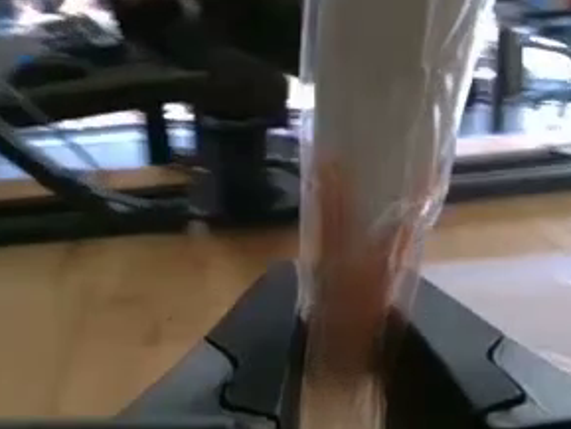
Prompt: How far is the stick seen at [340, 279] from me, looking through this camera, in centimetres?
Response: 8.4 cm

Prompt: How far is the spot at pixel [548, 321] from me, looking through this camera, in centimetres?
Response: 39.9 cm

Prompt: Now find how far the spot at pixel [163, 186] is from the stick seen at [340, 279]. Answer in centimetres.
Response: 59.4 cm

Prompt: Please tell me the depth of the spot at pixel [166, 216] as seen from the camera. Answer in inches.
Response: 23.8 in

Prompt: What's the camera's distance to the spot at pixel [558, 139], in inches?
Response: 28.3 in

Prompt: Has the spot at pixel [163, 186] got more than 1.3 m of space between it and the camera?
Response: No

